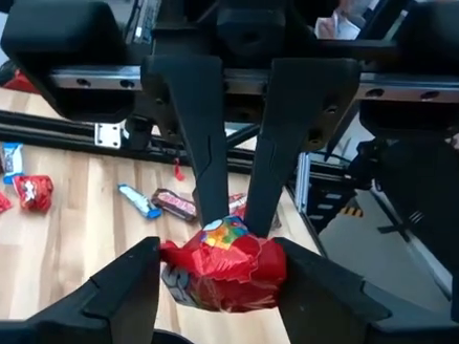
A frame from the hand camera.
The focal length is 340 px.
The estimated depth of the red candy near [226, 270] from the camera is 0.096 m.
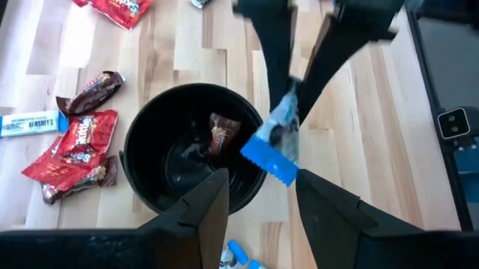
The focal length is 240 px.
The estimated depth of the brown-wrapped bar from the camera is 0.306 m.
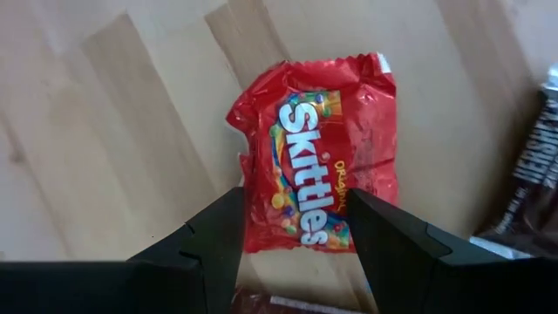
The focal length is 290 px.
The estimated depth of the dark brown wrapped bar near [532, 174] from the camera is 0.097 m.
